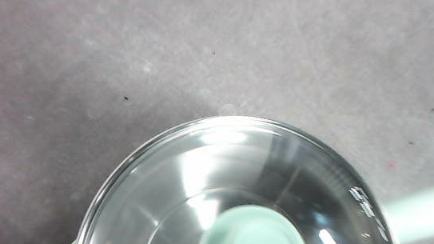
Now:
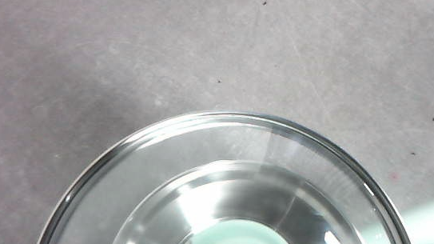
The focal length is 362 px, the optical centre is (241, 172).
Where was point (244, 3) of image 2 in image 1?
out of view
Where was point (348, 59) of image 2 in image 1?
[349, 42]
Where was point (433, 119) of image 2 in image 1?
[432, 110]
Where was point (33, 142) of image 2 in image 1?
[4, 100]
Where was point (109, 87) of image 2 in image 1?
[93, 48]
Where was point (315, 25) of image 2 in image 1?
[317, 4]
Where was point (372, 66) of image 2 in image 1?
[374, 51]
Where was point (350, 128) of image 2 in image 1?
[349, 112]
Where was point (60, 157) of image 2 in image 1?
[33, 119]
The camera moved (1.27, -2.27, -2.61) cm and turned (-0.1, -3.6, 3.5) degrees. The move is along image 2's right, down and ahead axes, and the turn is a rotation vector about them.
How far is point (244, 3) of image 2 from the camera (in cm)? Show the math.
In image 1: out of view, so can't triangulate
Depth by eye ≈ 45.2 cm
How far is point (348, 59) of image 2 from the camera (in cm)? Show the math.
In image 1: (349, 42)
Lens distortion: small
Without the rotation = (349, 42) rotated by (0.1, 3.6, -3.5) degrees = (366, 31)
Shift in y = 31 - 59 = -28 px
Pixels from centre = 31 - 172 = -141 px
Depth = (focal length * move down - pixels from centre * move ahead) / shift = (362 * (-2.27) - (-141) * (-2.61)) / (-28) = (-821.74 - 368.01) / (-28) = -1189.75 / (-28) = 42.5 cm
